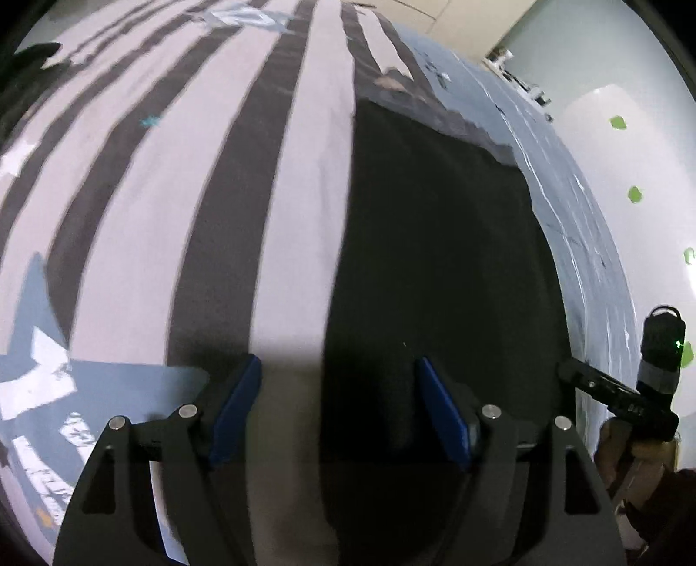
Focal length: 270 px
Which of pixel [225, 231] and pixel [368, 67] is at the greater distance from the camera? Pixel [368, 67].
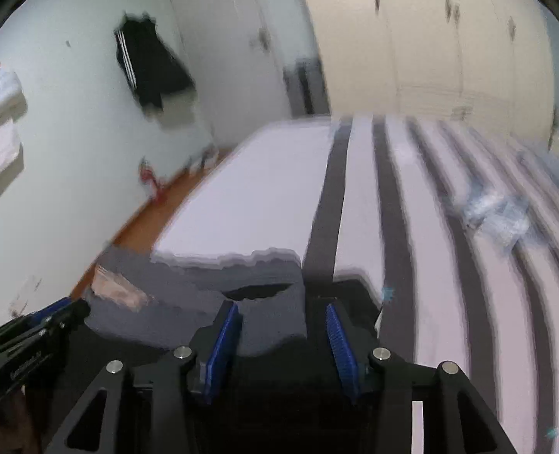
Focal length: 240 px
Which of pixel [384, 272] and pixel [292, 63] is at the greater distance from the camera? Pixel [292, 63].
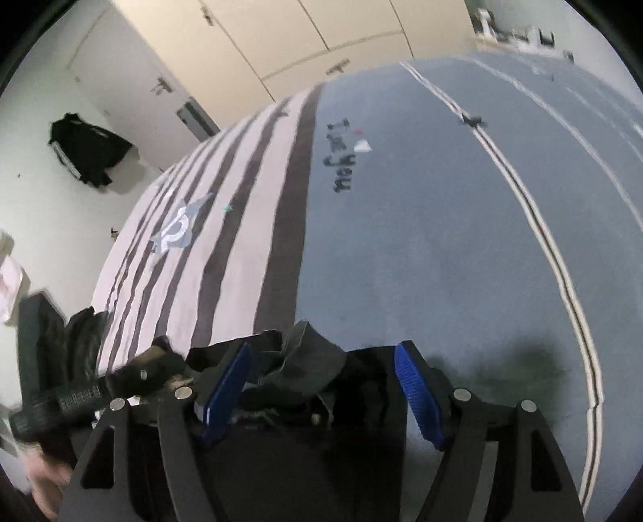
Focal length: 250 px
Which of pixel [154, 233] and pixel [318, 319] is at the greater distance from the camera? Pixel [154, 233].
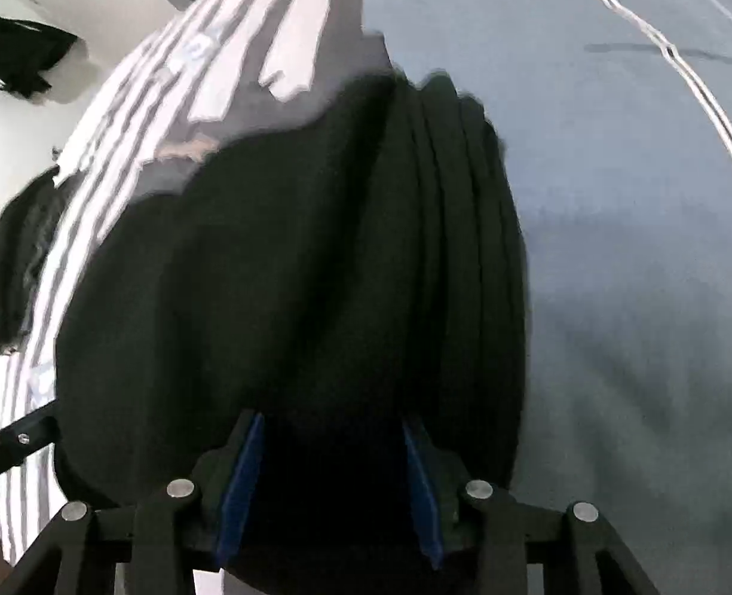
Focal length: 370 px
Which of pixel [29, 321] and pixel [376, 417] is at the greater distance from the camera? Pixel [29, 321].
